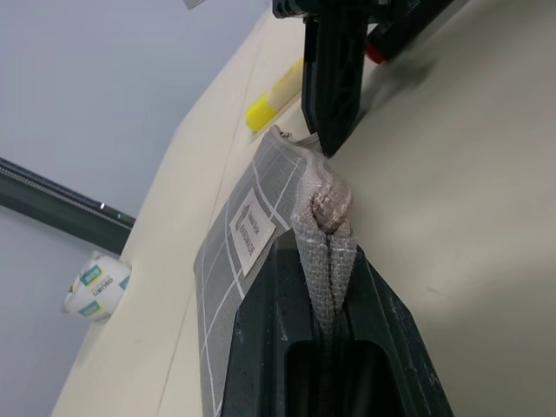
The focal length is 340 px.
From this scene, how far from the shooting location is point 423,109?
6.12 inches

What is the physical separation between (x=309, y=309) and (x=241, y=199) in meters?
0.168

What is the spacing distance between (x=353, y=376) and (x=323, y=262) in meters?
0.021

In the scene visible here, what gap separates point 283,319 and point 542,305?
68 mm

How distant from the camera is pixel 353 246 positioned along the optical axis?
70 millimetres

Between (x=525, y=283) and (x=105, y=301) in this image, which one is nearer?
(x=525, y=283)

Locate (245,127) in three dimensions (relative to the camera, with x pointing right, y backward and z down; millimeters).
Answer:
(-36, -381, -94)

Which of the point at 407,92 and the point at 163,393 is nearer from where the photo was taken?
the point at 407,92

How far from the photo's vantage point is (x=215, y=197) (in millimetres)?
344

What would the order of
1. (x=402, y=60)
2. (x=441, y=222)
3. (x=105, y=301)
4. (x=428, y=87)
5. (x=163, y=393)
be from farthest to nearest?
(x=105, y=301) → (x=163, y=393) → (x=402, y=60) → (x=428, y=87) → (x=441, y=222)

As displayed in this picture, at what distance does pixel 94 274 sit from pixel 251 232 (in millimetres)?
381

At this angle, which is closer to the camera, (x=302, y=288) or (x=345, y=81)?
(x=302, y=288)

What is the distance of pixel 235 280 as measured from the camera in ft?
0.548

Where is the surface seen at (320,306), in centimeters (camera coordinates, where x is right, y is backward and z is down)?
(0.8, -6.2, 1.7)

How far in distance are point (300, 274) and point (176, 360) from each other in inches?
8.19

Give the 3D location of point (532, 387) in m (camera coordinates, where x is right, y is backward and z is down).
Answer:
(0.058, -0.076, 0.040)

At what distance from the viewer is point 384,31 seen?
0.186 m

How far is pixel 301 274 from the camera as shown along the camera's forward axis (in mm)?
68

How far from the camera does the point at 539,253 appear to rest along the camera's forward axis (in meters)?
0.089

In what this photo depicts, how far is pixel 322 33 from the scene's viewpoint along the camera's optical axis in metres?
0.168

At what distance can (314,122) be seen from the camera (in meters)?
0.193

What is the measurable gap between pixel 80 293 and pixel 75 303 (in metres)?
0.017

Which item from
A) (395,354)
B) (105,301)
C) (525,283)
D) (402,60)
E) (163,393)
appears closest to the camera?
(395,354)
